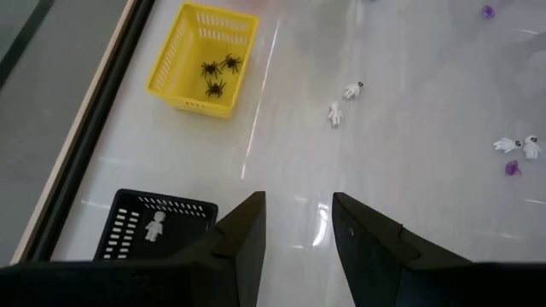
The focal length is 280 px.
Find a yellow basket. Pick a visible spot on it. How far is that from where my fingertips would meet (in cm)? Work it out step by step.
Where the fingertips would meet: pixel (301, 204), depth ≈ 11.0 cm
Yellow basket: pixel (202, 57), depth ≈ 41.7 cm
Forward = object depth - fingertip depth = 41.7 - 11.0 = 30.7 cm
Right of the fingertips ≈ -12.0 cm
Down from the fingertips ≈ -16.8 cm
Distance = √(forward² + right² + down²) = √(30.7² + (-12.0)² + (-16.8)²) = 37.0 cm
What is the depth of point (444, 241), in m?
0.354
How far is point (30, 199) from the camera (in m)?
1.137
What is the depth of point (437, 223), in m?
0.361
